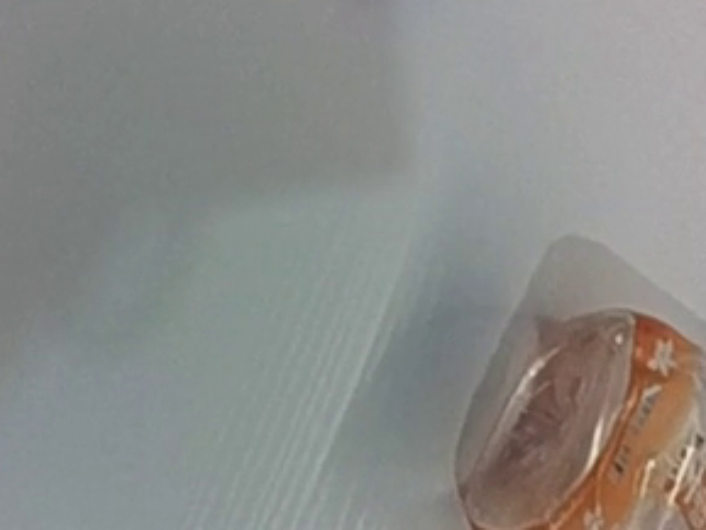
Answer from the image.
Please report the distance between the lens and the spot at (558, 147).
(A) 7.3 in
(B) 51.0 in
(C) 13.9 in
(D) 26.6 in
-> C
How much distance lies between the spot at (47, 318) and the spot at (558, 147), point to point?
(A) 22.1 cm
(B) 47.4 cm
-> A
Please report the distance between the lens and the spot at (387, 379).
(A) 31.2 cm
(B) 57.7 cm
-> A
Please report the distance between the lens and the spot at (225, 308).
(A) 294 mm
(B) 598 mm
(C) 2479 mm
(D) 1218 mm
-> A
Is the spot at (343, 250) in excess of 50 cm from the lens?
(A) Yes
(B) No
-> B
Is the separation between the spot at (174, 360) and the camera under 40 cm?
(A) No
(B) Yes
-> B
